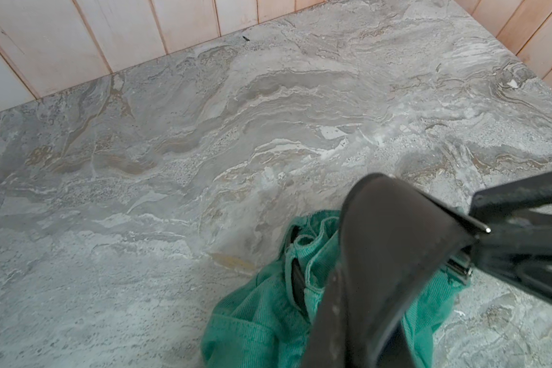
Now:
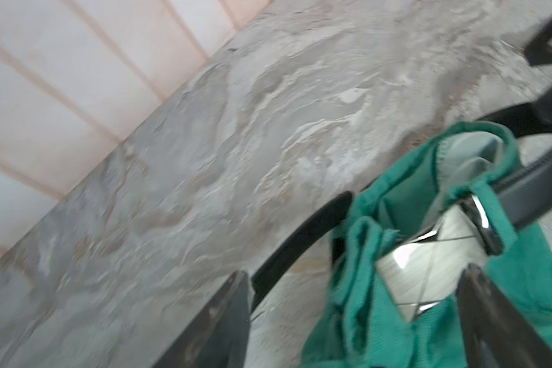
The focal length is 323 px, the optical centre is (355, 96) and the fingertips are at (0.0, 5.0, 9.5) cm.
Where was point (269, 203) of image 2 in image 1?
[225, 195]
